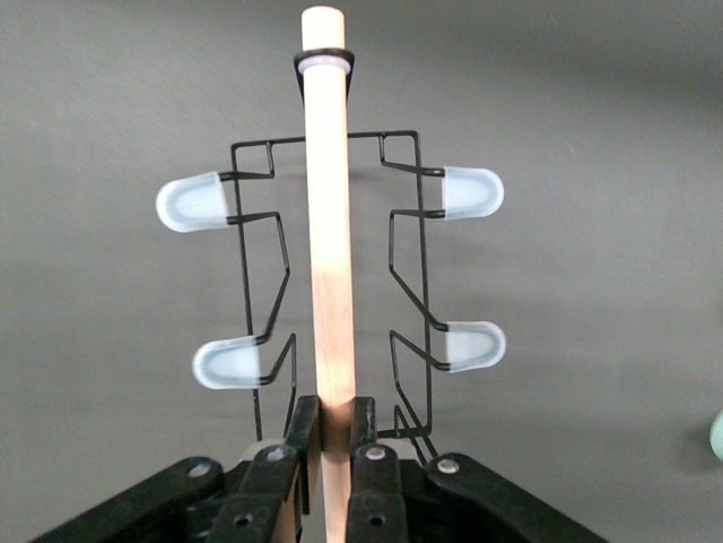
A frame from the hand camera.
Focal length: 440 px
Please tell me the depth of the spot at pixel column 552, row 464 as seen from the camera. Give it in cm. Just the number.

46.8

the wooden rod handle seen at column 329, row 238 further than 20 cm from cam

No

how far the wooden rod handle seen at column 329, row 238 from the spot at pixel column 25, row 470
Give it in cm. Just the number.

46.7

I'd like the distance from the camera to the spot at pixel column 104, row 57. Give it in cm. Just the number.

36.6

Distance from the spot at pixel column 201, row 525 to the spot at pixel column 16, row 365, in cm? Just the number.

41.1

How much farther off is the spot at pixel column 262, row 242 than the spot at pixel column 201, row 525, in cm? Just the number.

29.6

